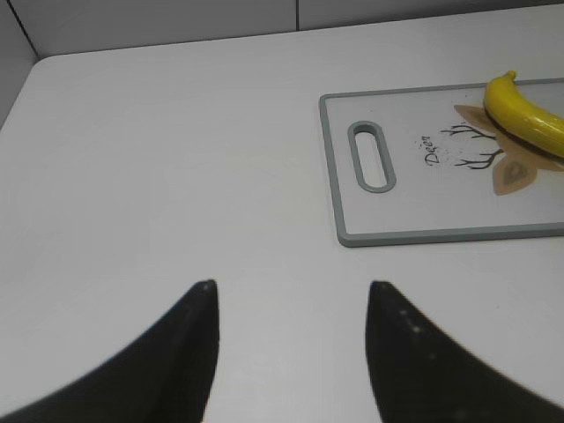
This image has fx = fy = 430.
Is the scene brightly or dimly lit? The scene is brightly and fairly evenly lit.
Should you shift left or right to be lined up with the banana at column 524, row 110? right
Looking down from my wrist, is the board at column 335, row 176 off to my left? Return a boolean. false
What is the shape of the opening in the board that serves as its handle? An elongated oval with rounded ends.
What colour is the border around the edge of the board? The border of the board is grey.
